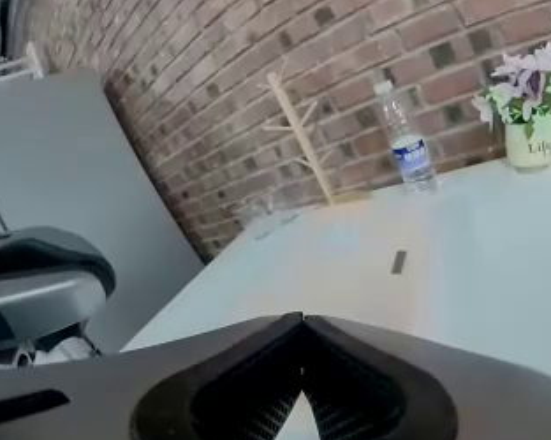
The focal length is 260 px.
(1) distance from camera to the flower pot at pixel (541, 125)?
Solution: About 26.1 centimetres.
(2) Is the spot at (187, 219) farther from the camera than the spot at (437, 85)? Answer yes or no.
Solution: yes
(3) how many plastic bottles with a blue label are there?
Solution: There is one.
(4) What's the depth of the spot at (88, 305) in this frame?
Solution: 12.5 centimetres from the camera.
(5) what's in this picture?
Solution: A white tabletop against a brick-patterned wall, seen past a dark gripper, with a plastic bottle, a wooden stand with pegs, a small dark rectangular piece and a pot of flowers on it.
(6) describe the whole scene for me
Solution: The view is tilted, with a dark gripper along the bottom edge and a white table in front of a brick-patterned wall. Toward the back of the table are some clear items, a wooden peg stand, a clear bottle and pale purple flowers in a cream pot, with a small dark strip lying nearer the middle. On the left there's a plain grey panel and part of some grey and black equipment.
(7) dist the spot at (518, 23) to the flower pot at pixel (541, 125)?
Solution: Just about 21.5 centimetres.
